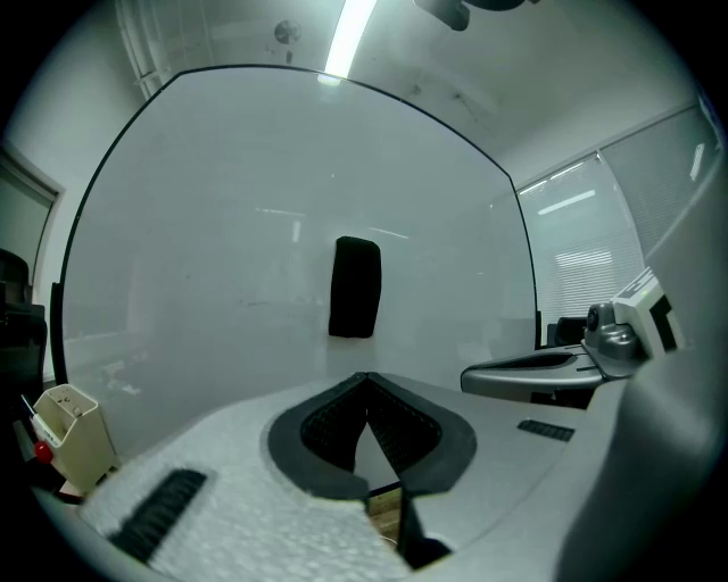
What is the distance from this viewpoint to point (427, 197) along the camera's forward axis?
0.905ft

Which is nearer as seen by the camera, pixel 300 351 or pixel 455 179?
pixel 300 351

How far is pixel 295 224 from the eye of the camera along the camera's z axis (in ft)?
0.615

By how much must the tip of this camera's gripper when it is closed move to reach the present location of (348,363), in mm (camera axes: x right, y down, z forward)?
(-27, 33, 83)

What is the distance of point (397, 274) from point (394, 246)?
41 millimetres

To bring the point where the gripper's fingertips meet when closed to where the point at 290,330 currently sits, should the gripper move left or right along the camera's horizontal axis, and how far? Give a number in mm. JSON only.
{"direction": "left", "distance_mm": 88}

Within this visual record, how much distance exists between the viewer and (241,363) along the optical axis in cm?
15.1

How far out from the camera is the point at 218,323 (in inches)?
5.77

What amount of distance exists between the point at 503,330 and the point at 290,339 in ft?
1.414

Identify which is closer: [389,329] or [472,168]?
[389,329]

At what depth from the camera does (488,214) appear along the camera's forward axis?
361mm

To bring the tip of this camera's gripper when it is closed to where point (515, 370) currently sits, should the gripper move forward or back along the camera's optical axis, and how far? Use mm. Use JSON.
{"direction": "back", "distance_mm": 21}

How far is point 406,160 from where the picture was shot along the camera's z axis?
271 millimetres

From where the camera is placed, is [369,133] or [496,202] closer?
[369,133]

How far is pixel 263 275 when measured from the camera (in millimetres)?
169

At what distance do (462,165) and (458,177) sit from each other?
7.1 cm

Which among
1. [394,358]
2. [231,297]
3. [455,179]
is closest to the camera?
[231,297]

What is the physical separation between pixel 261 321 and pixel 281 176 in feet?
0.595

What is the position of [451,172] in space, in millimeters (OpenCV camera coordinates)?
(197, -270, 322)

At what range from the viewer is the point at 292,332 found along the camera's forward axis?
0.175 m

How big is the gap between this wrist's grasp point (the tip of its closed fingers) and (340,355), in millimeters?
91

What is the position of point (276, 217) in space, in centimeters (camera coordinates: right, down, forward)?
(-10.3, -8.5, 18.0)

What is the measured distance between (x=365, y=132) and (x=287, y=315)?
0.332 m

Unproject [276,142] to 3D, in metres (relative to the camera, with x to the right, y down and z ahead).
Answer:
(-0.126, -0.213, 0.186)

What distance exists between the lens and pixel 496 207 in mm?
391

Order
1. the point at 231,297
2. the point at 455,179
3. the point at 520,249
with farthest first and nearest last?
the point at 520,249 > the point at 455,179 > the point at 231,297

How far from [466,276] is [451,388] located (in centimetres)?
20.0
